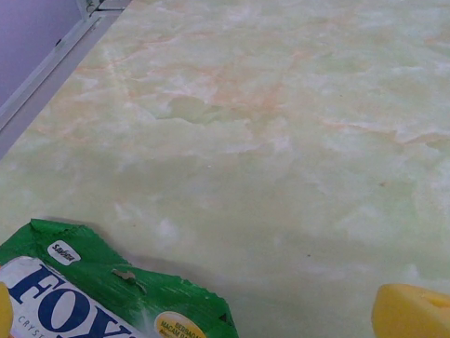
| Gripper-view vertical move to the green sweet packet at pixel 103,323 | down |
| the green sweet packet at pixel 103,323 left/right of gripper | left |
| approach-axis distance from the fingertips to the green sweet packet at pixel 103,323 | 2.6 cm |
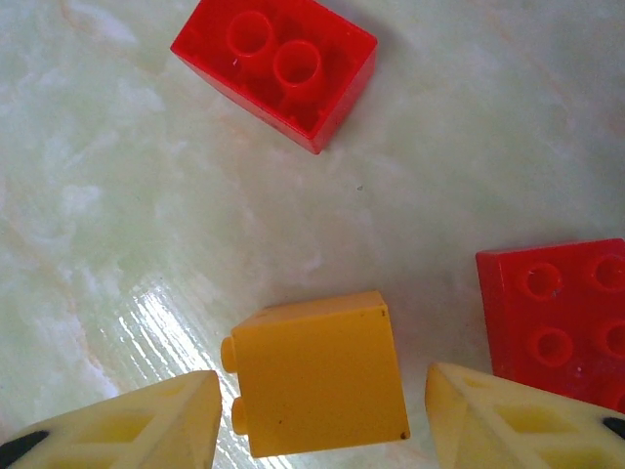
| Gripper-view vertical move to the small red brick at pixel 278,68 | up |
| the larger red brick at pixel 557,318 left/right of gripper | right |
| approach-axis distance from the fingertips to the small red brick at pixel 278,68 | 4.2 cm |
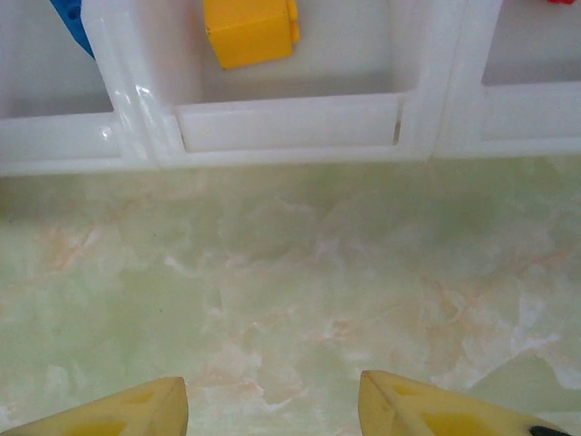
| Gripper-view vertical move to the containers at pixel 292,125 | up |
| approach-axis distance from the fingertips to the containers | 9.6 cm |
